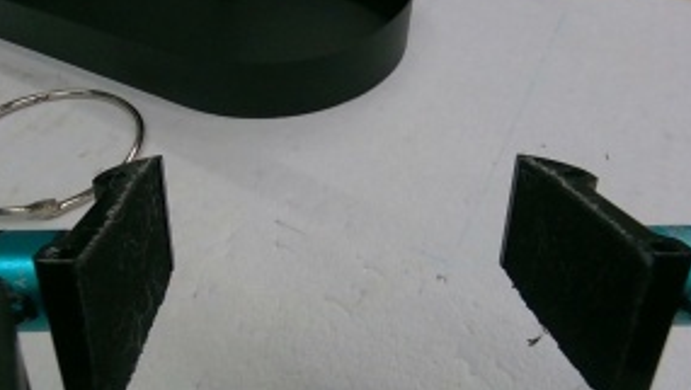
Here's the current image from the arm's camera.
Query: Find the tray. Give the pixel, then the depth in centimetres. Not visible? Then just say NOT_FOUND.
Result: (183, 3), 32.1 cm
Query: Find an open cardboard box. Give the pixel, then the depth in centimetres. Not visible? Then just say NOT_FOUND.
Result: NOT_FOUND
